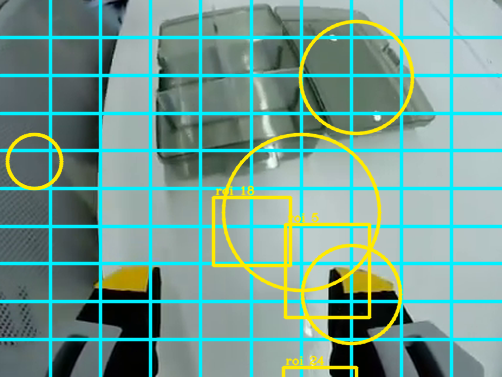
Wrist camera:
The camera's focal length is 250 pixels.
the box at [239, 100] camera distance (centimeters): 19.3
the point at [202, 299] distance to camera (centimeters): 16.7
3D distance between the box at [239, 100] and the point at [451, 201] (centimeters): 21.9
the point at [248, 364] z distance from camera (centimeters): 15.1
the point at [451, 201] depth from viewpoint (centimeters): 18.1
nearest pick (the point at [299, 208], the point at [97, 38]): point at [299, 208]
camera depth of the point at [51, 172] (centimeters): 17.5
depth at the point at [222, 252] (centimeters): 17.8
